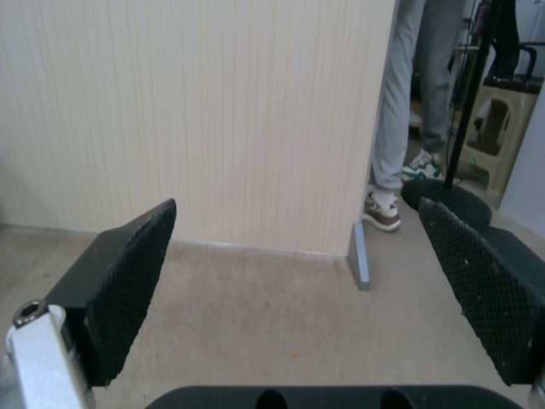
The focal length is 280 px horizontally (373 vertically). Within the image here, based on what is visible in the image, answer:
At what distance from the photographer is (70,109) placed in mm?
780

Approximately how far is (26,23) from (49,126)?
0.201 meters

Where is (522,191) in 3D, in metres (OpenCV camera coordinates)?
(1.142, -0.047, 1.242)

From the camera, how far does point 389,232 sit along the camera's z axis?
112.8 cm

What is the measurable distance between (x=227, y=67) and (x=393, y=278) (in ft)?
2.308

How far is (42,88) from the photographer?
29.95 inches

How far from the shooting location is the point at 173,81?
75.3 cm

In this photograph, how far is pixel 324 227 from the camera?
0.911 meters

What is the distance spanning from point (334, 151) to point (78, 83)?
0.733 m

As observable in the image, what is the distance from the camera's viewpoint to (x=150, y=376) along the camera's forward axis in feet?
1.848

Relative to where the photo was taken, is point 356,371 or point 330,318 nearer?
point 356,371

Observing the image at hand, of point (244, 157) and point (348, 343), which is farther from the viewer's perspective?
point (244, 157)

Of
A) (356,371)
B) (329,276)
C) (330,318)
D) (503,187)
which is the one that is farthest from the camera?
(503,187)

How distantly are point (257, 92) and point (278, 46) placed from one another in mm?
105

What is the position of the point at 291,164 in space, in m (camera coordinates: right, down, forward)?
(0.058, -0.091, 0.836)

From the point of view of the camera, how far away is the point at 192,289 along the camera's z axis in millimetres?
770

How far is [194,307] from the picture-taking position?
28.43 inches

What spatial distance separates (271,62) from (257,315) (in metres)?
0.501

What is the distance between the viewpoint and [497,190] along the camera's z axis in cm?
149.5

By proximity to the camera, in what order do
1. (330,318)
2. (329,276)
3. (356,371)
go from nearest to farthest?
1. (356,371)
2. (330,318)
3. (329,276)

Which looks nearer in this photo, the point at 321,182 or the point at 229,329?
the point at 229,329

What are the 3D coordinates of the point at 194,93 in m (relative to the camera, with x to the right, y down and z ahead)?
(-0.216, -0.232, 0.765)

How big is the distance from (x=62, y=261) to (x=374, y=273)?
3.146 ft
